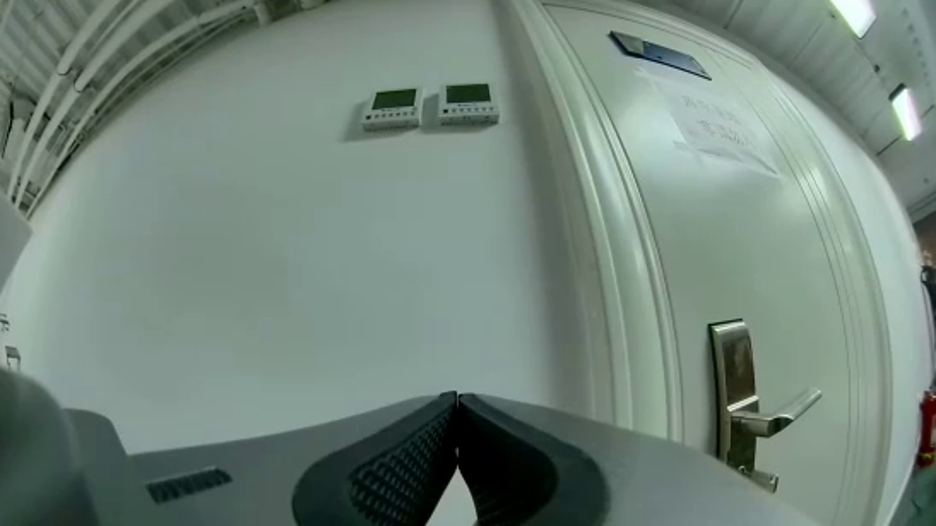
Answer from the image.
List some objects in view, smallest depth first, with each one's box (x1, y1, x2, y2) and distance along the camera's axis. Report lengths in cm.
- white wall thermostat: [438, 84, 500, 125], 35.0 cm
- white wall thermostat: [361, 87, 423, 132], 35.0 cm

